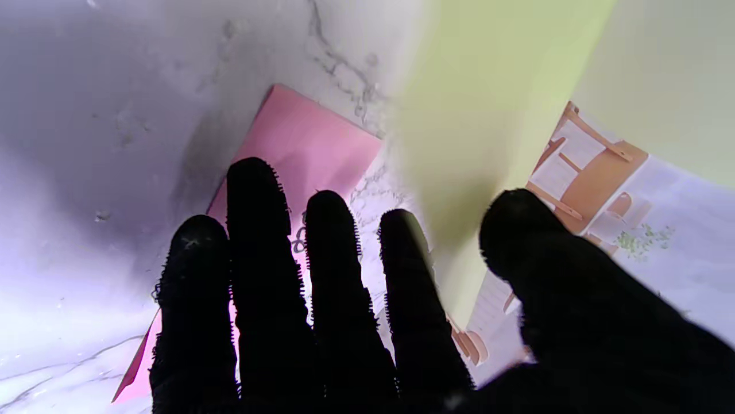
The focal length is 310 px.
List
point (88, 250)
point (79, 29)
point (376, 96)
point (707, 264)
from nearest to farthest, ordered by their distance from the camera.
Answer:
point (79, 29)
point (88, 250)
point (376, 96)
point (707, 264)

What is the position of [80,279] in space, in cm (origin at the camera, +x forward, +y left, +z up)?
(9.6, 8.6, -2.1)

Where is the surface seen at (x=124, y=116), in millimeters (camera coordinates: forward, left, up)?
(77, 58, 23)

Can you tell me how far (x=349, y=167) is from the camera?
161 mm

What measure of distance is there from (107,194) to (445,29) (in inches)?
5.77

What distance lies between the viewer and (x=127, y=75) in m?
0.072

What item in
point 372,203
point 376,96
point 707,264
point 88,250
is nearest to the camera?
point 88,250

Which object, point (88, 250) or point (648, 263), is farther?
point (648, 263)

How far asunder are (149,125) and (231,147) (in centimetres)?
2.5

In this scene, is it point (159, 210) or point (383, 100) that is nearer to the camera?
point (159, 210)

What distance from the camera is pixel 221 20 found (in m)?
0.079

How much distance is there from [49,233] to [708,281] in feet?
2.141

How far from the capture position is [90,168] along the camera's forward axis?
7.9cm

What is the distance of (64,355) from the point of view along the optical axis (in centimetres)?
10.9

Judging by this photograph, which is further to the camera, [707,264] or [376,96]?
[707,264]

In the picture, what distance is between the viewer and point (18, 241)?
0.077 metres

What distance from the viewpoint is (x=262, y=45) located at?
90mm

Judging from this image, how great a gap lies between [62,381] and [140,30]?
13.1 centimetres

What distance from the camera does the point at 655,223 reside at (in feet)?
1.513

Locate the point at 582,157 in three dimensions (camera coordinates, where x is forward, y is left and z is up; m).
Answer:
(0.505, -0.361, 0.086)

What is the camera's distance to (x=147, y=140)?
0.084 m

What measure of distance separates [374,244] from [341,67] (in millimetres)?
165
